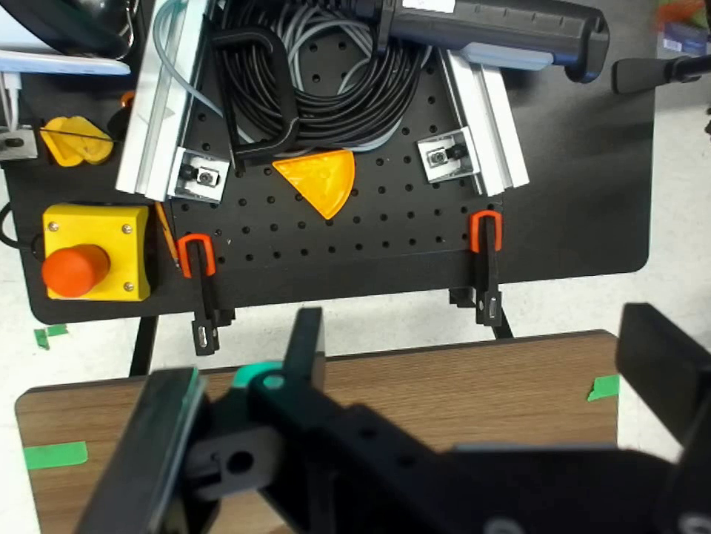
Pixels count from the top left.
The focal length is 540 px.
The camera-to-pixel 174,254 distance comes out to 509 millimeters.
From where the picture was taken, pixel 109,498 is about 85 millimeters away.
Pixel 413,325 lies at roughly 1277 millimeters from the camera.
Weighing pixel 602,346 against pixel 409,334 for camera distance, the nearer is pixel 602,346.
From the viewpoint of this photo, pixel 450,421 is 591 millimeters away.
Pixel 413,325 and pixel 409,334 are 22 millimeters apart.
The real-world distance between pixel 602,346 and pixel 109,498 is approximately 591 millimeters.
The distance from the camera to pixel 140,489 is 86 millimeters.
